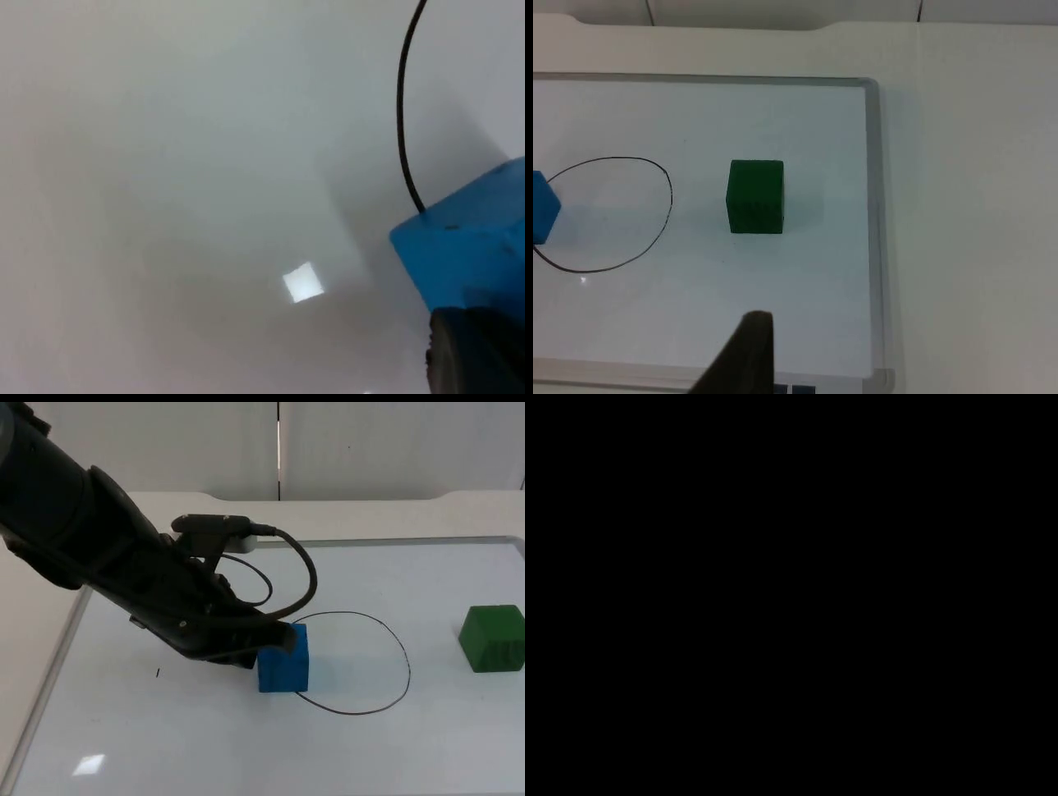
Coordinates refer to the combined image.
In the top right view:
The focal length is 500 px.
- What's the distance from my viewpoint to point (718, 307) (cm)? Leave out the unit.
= 42.5
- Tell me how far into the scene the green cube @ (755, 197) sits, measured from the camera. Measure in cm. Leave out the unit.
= 43.5
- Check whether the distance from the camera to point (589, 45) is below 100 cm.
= Yes.
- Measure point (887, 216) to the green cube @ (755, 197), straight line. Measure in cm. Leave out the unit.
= 13.5
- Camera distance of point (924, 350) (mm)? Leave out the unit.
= 396
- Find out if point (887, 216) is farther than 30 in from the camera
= No.
